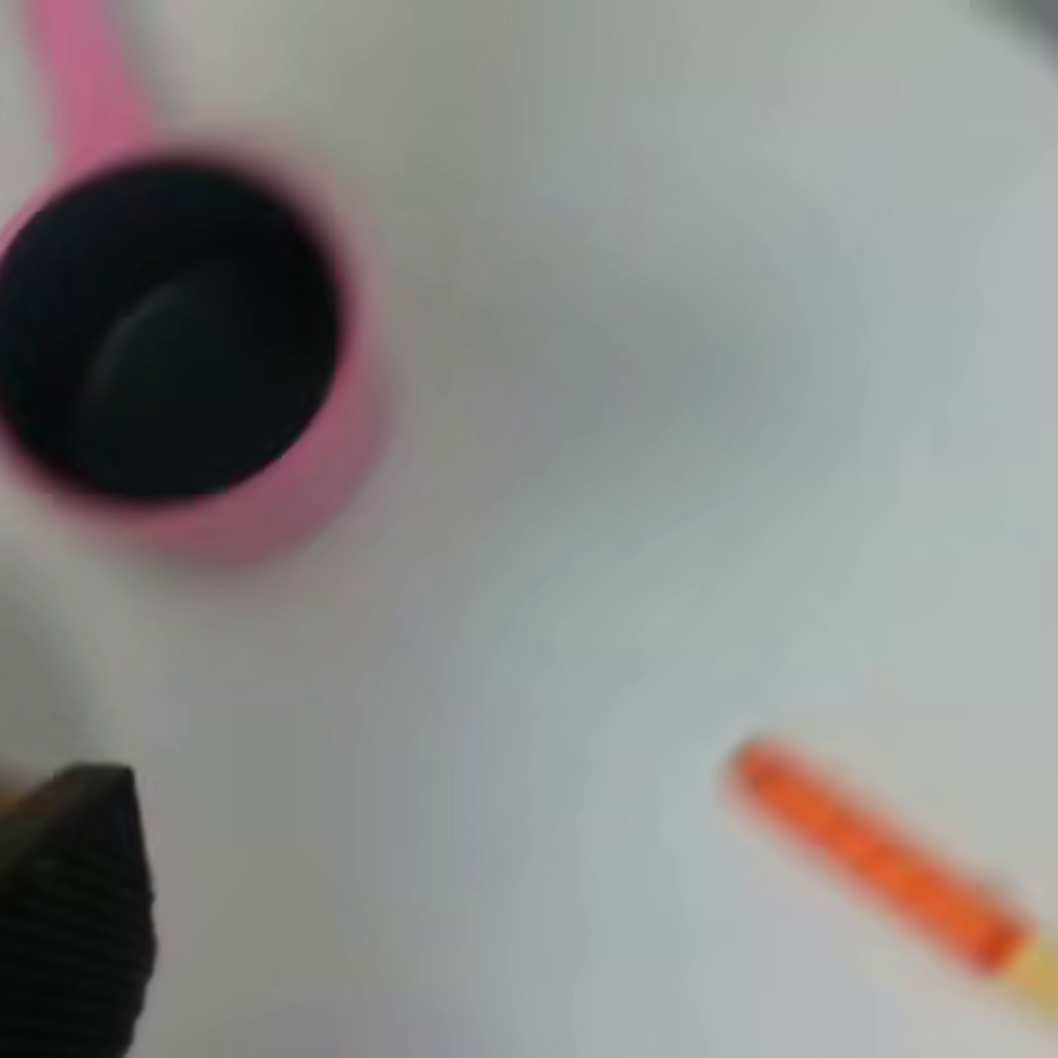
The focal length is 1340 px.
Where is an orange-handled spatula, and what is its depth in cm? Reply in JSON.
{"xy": [882, 862], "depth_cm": 32.0}
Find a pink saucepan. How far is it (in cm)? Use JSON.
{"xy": [166, 353], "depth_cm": 34.4}
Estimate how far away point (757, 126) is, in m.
0.37
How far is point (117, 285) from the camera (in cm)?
32.8
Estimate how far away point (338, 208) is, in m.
0.36
